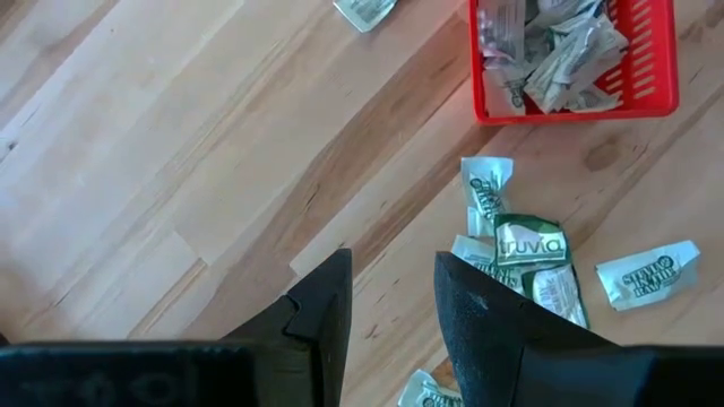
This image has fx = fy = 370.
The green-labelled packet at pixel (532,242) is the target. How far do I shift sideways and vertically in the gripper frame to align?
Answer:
Right by 10.8 cm, down by 5.7 cm
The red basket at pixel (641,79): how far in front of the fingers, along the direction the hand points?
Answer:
14.5 cm
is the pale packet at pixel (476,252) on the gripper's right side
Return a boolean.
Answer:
True
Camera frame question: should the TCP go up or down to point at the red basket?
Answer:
Up
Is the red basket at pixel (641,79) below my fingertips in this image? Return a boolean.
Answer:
False
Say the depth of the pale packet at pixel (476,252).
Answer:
26.7 cm
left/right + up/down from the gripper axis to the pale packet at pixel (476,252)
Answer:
Right by 7.1 cm, down by 6.7 cm
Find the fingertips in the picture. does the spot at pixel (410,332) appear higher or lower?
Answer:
Lower
